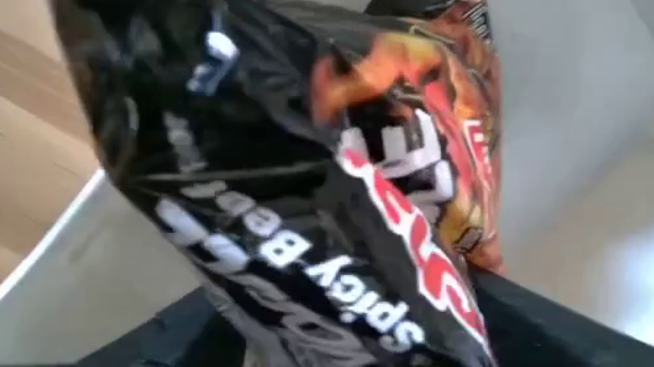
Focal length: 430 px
[request] Between the white bin @ (625, 141) and the crinkly black packet @ (323, 220), which sits closer to the tool tip?
[reply] the crinkly black packet
